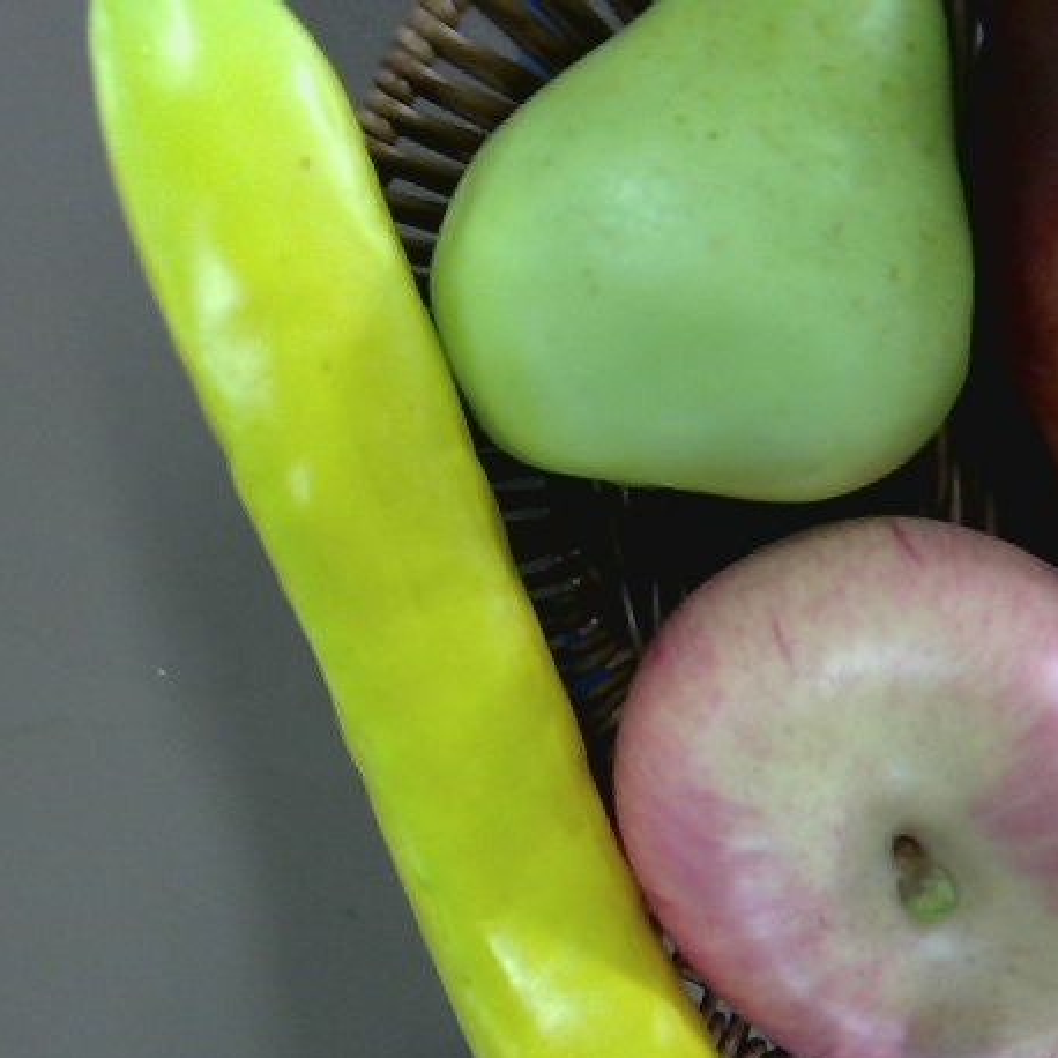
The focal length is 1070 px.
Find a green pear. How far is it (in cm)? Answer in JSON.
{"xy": [708, 257], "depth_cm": 13.2}
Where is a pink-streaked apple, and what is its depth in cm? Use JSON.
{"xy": [892, 809], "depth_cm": 14.1}
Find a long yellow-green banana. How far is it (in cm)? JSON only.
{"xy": [386, 627], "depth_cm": 15.4}
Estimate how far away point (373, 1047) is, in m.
0.269
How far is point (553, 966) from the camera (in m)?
0.160
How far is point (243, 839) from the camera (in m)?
0.260
